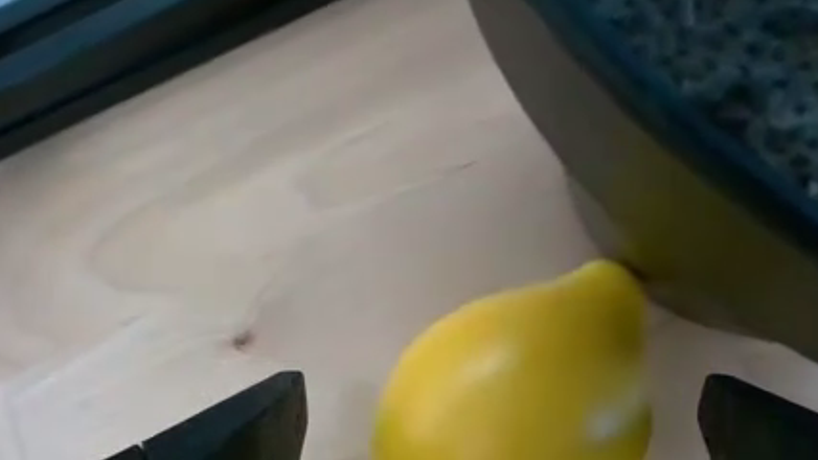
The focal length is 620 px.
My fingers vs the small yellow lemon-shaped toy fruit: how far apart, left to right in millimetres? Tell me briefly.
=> About 3 millimeters right, I think.
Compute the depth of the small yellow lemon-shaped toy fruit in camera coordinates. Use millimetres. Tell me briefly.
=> Around 101 millimeters.
